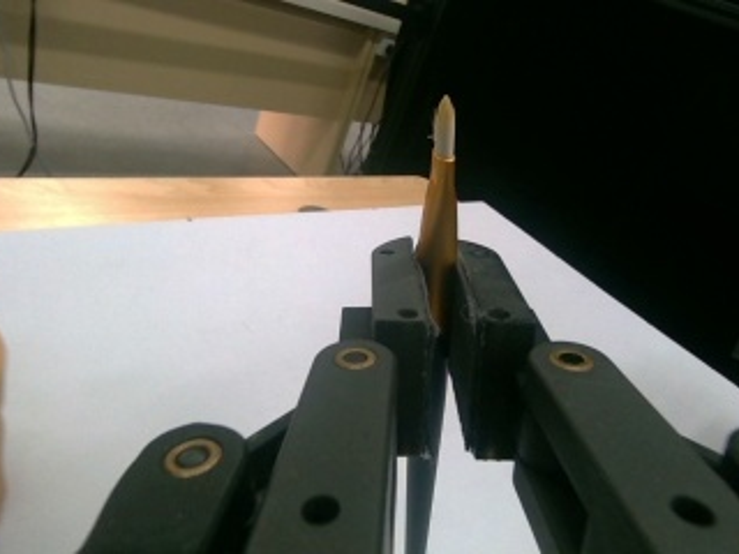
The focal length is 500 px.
> Camera distance of point (472, 356)? Roughly is fine.
8 centimetres
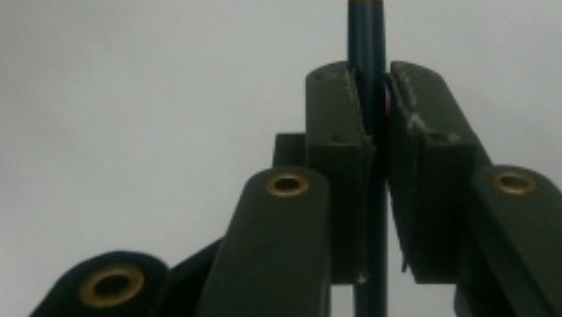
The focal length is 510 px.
> Camera distance of point (398, 45)? Roughly is fine.
22 centimetres
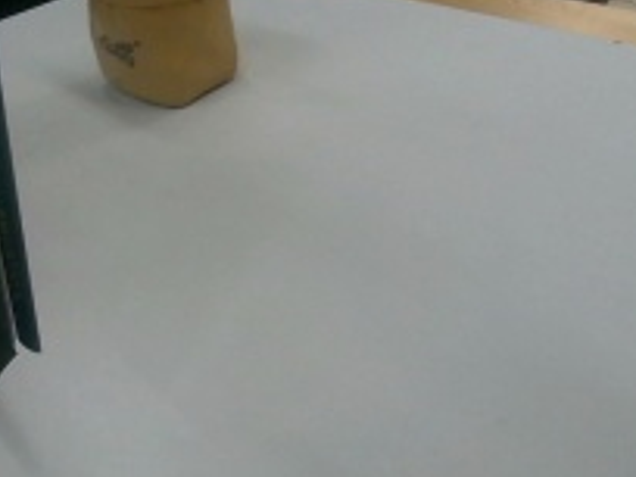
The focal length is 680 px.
> Camera distance of point (385, 144)? Roughly is fine.
32 centimetres
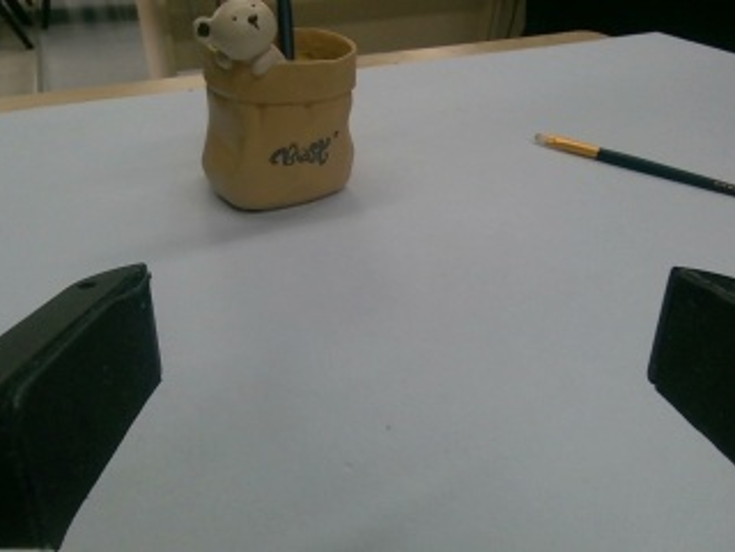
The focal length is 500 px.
> Camera distance of the pencil at (655, 169)? Roughly is fine.
33 centimetres
